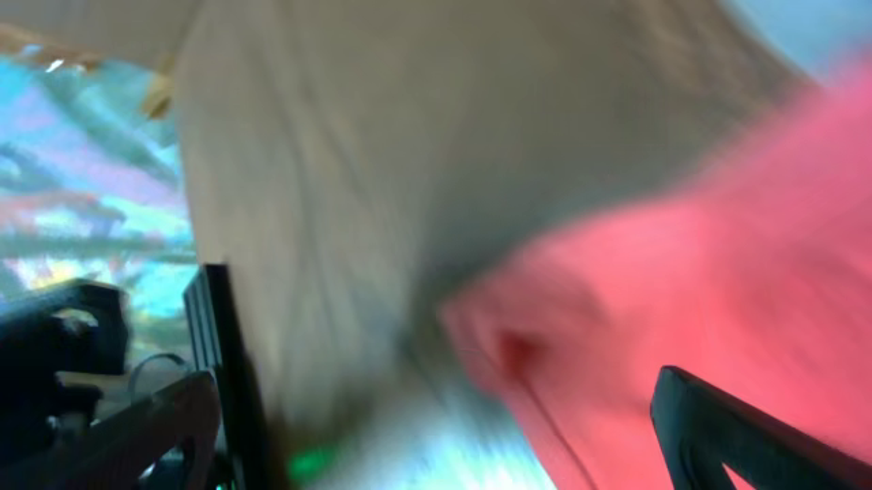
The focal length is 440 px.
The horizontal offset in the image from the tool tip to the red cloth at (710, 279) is 10.3 cm right.
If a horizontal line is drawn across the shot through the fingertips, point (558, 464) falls below it.
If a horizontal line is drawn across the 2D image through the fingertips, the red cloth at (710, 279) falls above it.
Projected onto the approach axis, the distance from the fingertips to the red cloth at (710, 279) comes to 7.2 cm.
